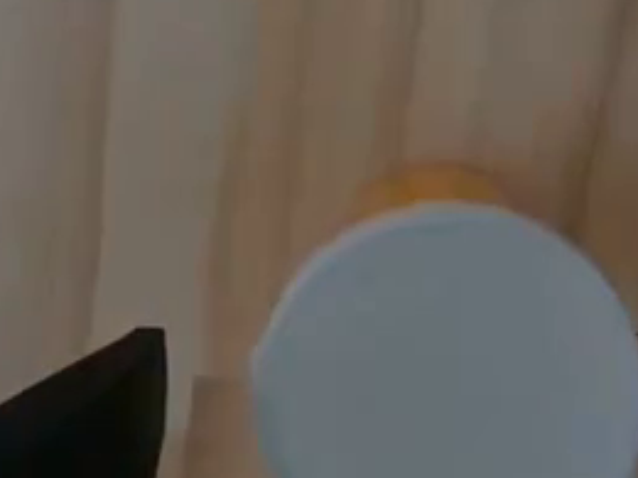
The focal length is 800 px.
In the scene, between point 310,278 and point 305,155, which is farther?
point 305,155

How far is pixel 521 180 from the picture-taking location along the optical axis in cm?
14.8

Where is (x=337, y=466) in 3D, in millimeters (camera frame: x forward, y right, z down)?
(91, 2, 26)

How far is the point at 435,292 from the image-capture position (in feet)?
0.283

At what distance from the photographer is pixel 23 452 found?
7.0 centimetres

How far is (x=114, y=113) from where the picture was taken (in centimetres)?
15.4

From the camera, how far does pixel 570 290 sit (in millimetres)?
85

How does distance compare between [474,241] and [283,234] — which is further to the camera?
[283,234]

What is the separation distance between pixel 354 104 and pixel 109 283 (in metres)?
0.061

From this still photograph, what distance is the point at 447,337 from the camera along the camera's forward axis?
87mm

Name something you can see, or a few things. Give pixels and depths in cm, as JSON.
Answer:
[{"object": "upright orange bottle", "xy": [452, 383], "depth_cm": 8.8}]

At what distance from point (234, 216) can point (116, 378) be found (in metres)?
0.072

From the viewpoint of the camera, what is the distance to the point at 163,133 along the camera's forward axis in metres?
0.153

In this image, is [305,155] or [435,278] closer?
[435,278]

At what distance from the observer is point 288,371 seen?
0.089m

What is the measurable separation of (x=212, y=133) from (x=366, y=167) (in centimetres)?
3.0

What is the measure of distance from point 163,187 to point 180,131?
0.012 meters

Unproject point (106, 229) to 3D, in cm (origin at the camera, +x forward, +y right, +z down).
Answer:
(15.9, -4.2, -0.2)
